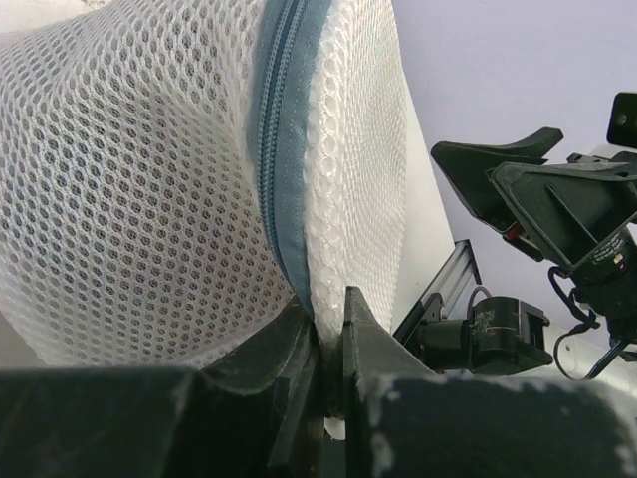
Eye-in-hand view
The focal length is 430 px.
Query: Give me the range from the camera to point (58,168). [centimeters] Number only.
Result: 13.9
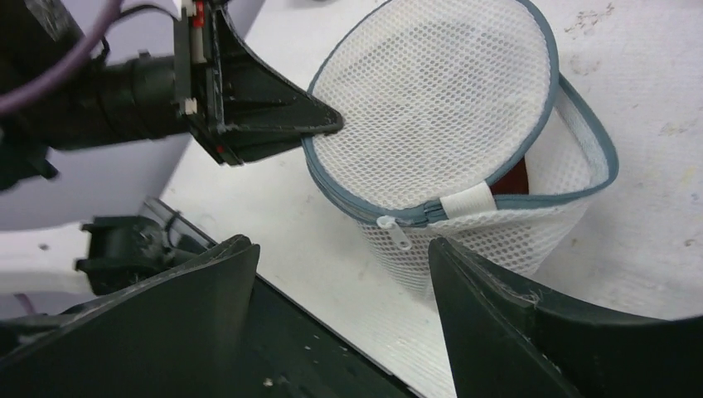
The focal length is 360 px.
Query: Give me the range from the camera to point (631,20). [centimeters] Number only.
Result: 29.2
